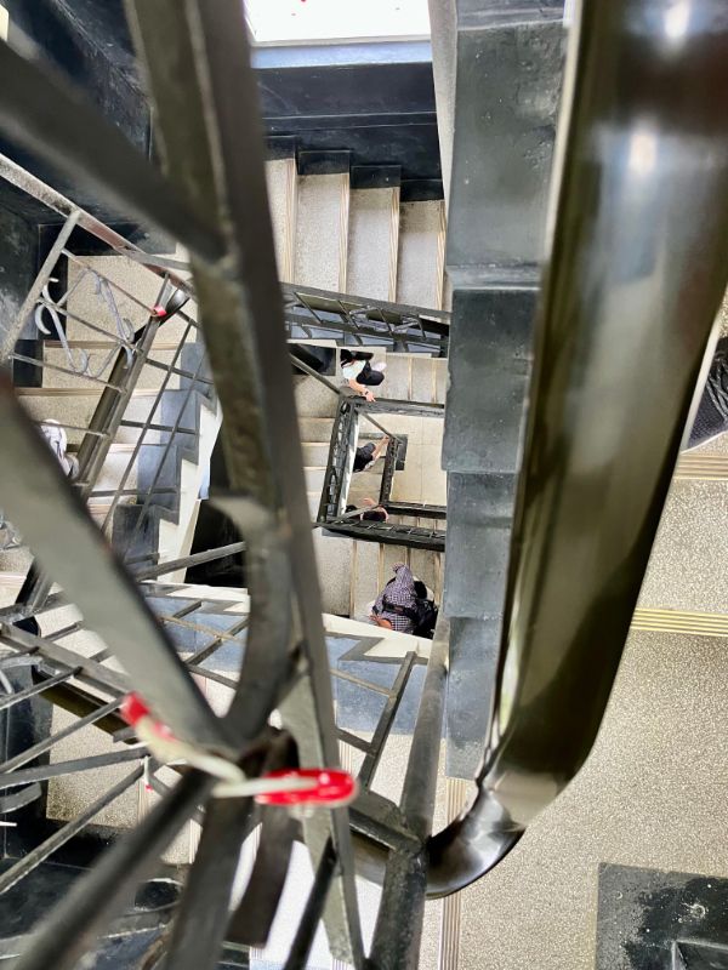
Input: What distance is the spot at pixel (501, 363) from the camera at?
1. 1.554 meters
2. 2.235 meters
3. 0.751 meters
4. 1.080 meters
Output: 4
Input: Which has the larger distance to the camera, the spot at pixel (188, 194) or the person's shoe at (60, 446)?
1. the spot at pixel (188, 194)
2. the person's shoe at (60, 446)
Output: 2
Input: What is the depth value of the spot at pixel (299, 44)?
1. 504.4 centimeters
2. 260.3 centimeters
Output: 2
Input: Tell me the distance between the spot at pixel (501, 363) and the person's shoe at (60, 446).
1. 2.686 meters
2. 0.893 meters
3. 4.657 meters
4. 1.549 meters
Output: 4
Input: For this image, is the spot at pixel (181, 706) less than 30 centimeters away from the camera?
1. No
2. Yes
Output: 1
